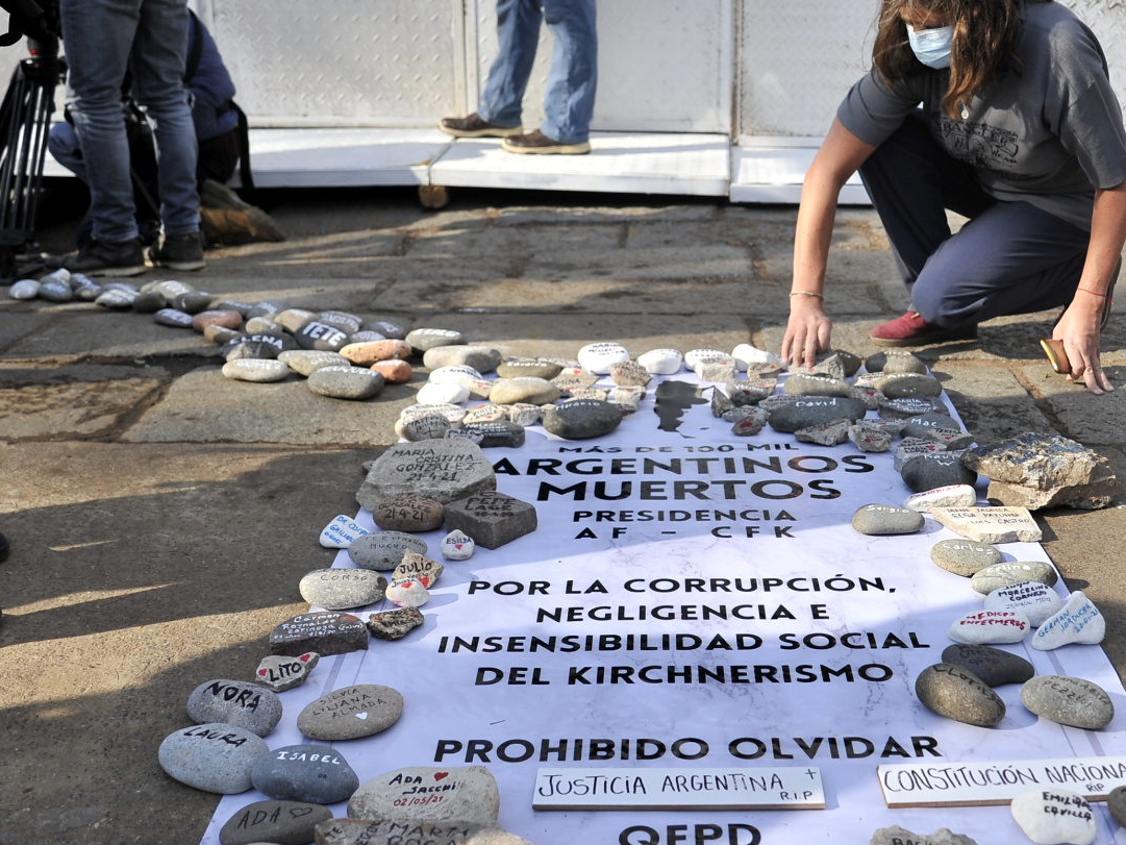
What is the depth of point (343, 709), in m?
1.794
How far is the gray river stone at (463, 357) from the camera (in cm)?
341.6
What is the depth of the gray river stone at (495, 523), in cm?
240.4
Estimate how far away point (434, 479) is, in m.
2.582
